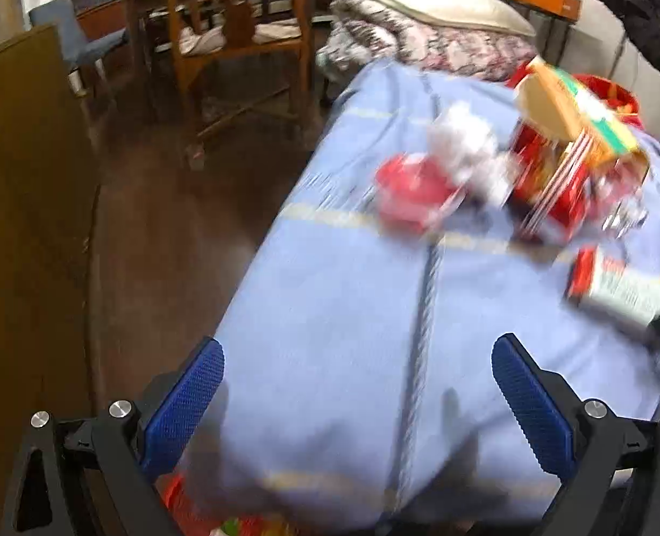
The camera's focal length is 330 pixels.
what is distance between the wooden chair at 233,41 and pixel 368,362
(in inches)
38.6 in or so.
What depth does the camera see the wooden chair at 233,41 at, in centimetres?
It's about 77.2 cm away.
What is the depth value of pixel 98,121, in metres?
I'd estimate 1.456 m.
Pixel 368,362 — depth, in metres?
The depth is 0.149 m.
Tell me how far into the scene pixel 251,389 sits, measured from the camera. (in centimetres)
It's roughly 14.1 cm from the lens.
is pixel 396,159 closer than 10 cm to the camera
No
